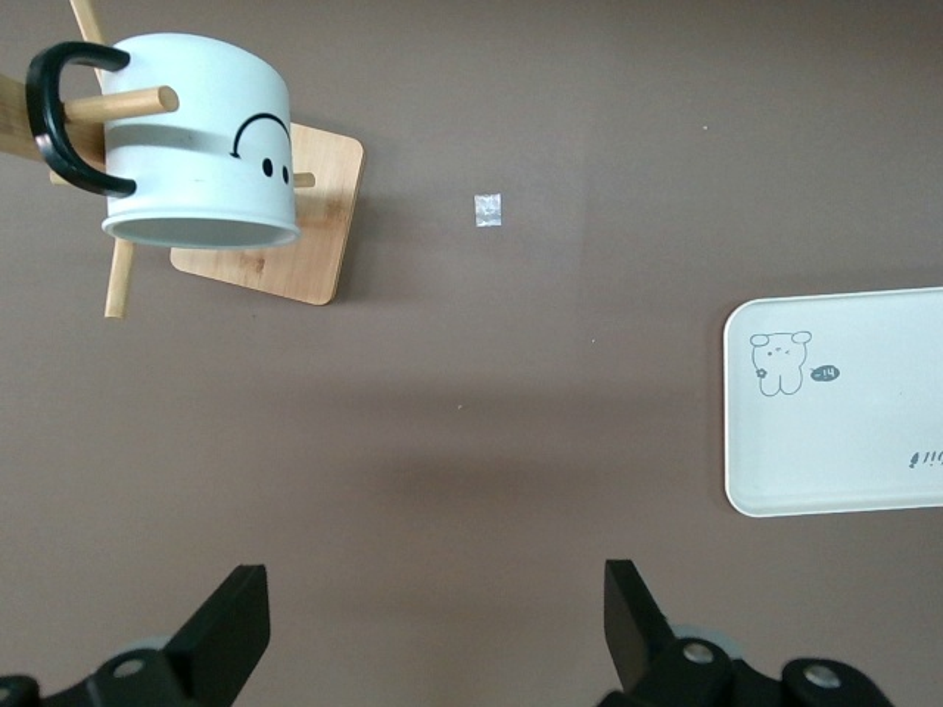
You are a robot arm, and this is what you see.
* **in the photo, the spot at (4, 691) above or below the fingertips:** below
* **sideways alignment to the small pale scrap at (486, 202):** 0.8 inches right
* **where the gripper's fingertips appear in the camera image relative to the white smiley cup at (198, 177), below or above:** below
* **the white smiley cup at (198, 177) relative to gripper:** 4.6 inches left, 5.4 inches up, 4.3 inches forward
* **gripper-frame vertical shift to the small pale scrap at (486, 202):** 7.0 inches up
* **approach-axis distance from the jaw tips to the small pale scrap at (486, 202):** 15.6 inches
